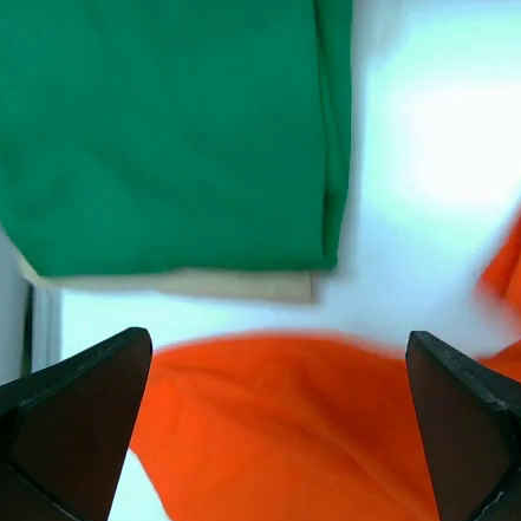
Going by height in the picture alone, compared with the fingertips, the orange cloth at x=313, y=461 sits lower.
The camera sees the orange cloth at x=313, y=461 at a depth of 33.0 cm.
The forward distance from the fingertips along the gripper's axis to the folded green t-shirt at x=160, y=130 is 15.8 cm.
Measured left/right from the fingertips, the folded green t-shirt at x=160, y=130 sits 7.3 cm left.
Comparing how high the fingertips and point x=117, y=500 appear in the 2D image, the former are higher.
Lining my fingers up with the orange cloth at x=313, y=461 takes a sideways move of 2.0 cm right.
